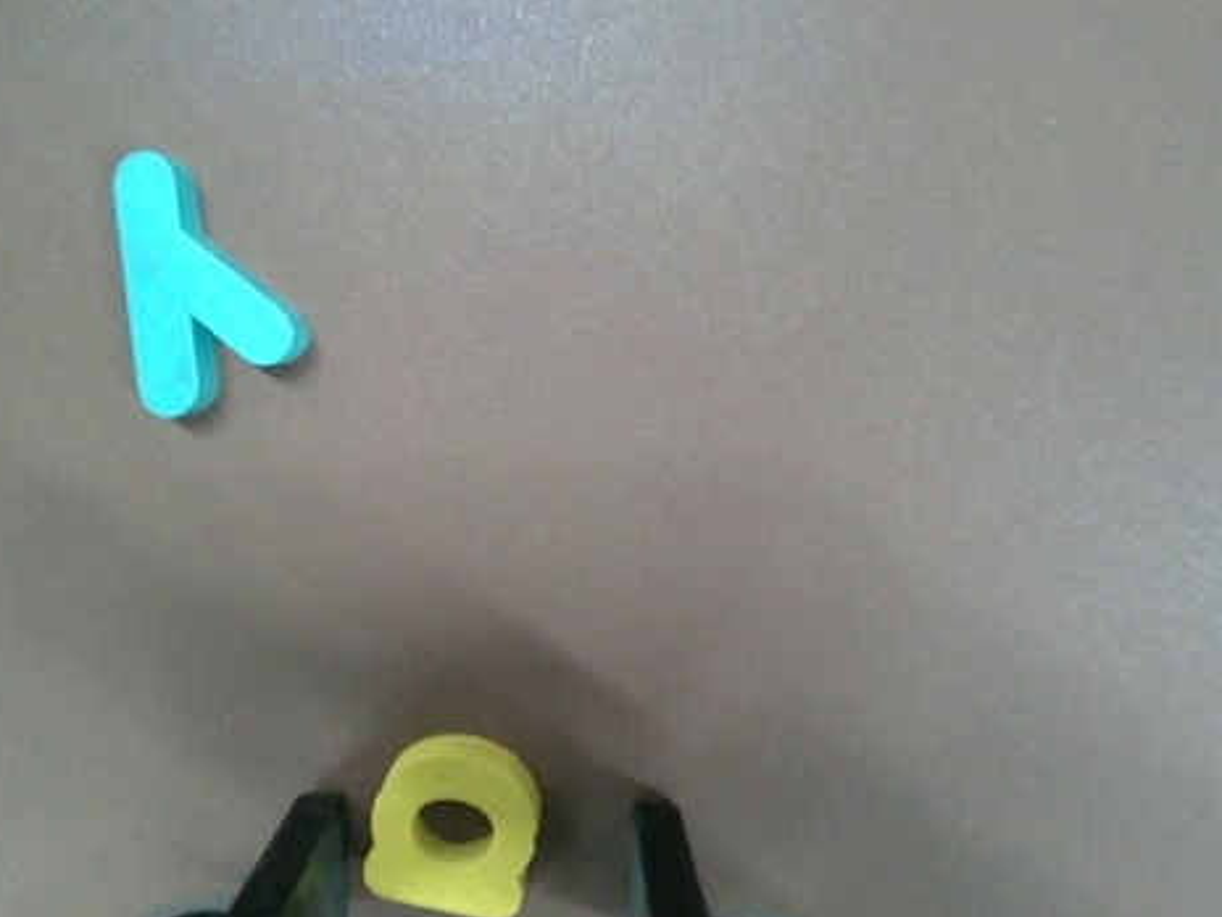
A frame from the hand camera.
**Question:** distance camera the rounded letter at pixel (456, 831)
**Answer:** It's roughly 155 millimeters from the lens.

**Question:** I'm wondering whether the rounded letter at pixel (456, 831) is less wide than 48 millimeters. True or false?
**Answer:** True.

